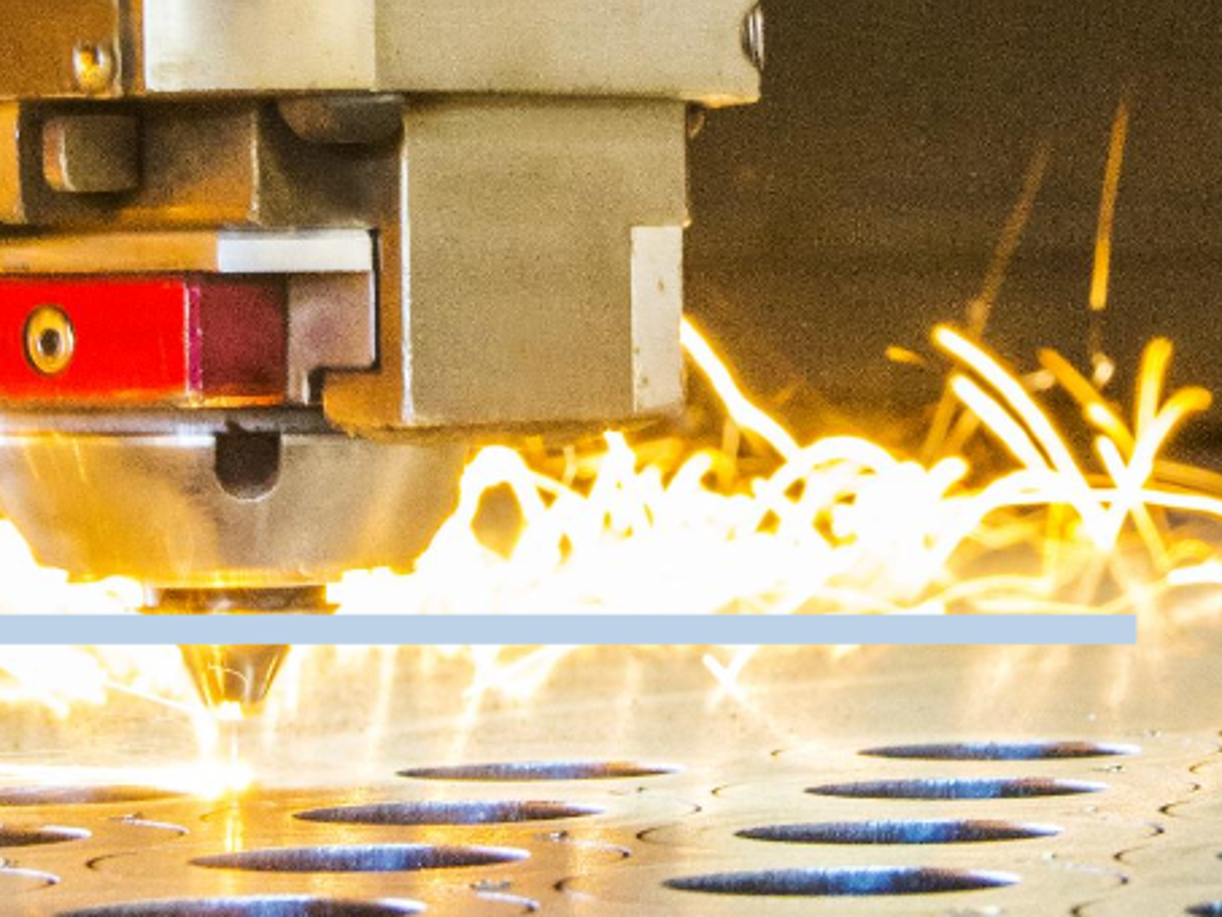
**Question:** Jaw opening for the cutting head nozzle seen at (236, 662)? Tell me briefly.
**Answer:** Probably around 1.8 cm.

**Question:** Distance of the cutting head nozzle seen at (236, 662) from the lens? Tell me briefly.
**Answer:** Around 71.2 cm.

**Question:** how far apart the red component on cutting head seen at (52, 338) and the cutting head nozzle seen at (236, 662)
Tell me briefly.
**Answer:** Approximately 5.9 cm.

